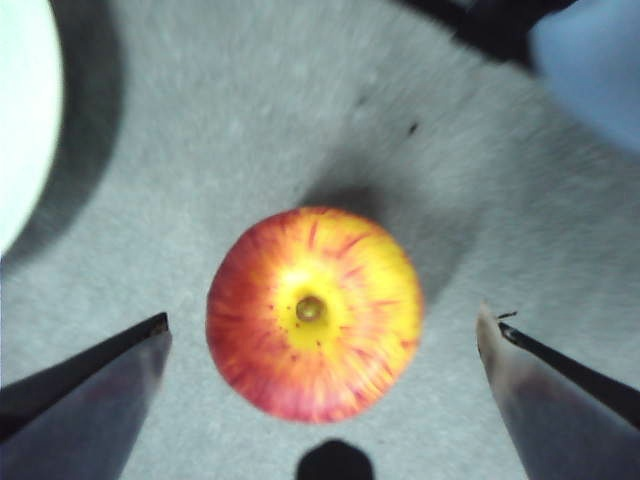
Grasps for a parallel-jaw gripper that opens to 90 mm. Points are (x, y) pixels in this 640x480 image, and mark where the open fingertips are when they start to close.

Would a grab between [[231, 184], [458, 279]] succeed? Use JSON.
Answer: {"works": false, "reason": "slips"}

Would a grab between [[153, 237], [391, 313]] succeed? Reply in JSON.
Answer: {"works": false, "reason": "finger_hits_object"}

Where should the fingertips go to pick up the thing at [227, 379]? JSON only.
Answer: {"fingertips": [[196, 263], [437, 336]]}

